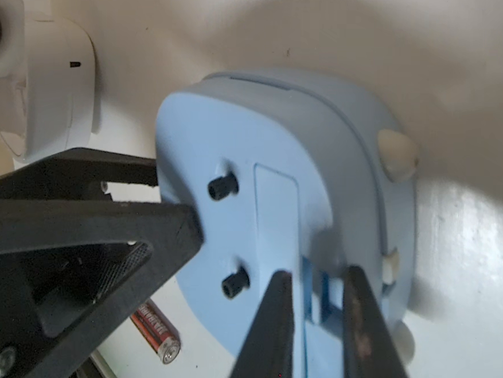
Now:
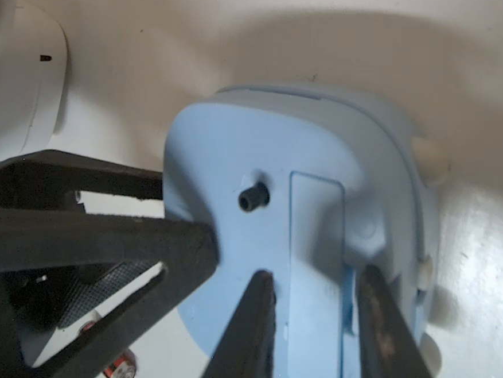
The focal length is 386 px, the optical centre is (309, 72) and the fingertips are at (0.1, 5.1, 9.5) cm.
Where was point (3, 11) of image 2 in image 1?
[12, 28]
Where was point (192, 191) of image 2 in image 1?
[176, 177]
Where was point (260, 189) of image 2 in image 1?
[229, 178]
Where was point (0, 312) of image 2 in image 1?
[16, 289]
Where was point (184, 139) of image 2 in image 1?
[167, 128]
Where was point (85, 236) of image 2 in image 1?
[75, 220]
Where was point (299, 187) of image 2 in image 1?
[261, 178]
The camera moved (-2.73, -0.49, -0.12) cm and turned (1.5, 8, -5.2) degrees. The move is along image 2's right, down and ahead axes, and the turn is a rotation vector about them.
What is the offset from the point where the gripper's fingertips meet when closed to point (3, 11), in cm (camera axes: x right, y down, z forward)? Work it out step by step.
Same point in image 1: (12, 28)
Lens distortion: small
Corrected for the turn = (12, 28) rotated by (-1.5, -8, 5.2) degrees = (-78, 0)
Shift in x = -78 - 3 = -81 px
Pixels from centre = -78 - 309 = -387 px
Depth = (focal length * move right - pixels from centre * move ahead) / shift = (386 * (-2.73) - (-387) * (-0.12)) / (-81) = (-1053.78 - 46.44) / (-81) = -1100.22 / (-81) = 13.6 cm
Right of the camera: about -10.9 cm
Down from the camera: about -2.0 cm
Offset = (right, down, depth) - fingertips = (-10.9, -2.0, 13.6) - (0.1, 5.1, 9.5) = (-11.0, -7.1, 4.1) cm
Between the fingers? no
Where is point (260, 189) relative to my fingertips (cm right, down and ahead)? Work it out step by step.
Same point in image 1: (229, 178)
Lens distortion: small
Corrected for the turn = (229, 178) rotated by (-1.5, -8, 5.2) degrees = (160, 183)
Shift in x = 160 - 260 = -100 px
Pixels from centre = 160 - 309 = -149 px
Depth = (focal length * move right - pixels from centre * move ahead) / shift = (386 * (-2.73) - (-149) * (-0.12)) / (-100) = (-1053.78 - 17.88) / (-100) = -1071.66 / (-100) = 10.7 cm
Right of the camera: about -1.3 cm
Down from the camera: about 3.0 cm
Offset = (right, down, depth) - fingertips = (-1.3, 3.0, 10.7) - (0.1, 5.1, 9.5) = (-1.4, -2.1, 1.2) cm
Between the fingers? no
